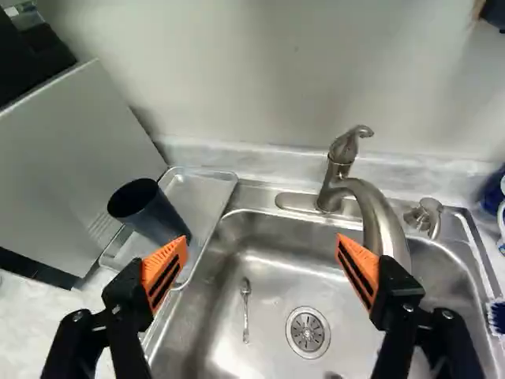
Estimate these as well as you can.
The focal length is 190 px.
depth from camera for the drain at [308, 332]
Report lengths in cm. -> Around 49.5 cm.
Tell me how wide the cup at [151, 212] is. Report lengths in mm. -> Around 81 mm.
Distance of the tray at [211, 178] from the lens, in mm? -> Around 574 mm.
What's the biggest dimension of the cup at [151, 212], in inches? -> Around 7.1 in.
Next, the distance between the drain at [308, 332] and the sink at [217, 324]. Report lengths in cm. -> Around 24.3 cm.
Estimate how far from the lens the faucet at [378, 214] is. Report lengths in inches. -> Around 8.7 in.
